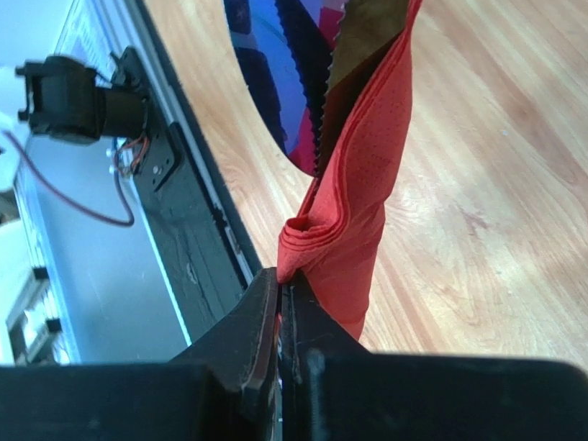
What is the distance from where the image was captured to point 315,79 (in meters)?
0.115

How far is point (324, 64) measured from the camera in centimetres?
11.4

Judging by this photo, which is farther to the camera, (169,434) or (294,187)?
(294,187)

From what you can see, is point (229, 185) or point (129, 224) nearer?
point (229, 185)

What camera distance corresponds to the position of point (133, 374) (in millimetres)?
34

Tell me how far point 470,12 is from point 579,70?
0.082m

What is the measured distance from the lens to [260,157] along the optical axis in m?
0.460

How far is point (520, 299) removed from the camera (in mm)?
298

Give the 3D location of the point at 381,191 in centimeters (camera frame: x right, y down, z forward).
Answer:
(2.5, -0.8, 13.4)

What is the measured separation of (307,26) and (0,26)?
0.840 meters

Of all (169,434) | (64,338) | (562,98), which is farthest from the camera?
(64,338)

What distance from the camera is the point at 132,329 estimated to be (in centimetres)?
64.9

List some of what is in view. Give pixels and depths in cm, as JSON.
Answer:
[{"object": "serrated knife", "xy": [368, 13], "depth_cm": 10.8}]

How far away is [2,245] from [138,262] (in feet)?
3.455

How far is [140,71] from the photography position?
0.605m

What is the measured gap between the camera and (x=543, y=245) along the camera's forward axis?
0.942ft

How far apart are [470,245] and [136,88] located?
46.9cm

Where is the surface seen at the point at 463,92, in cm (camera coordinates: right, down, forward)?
(11.4, -8.7, 31.9)
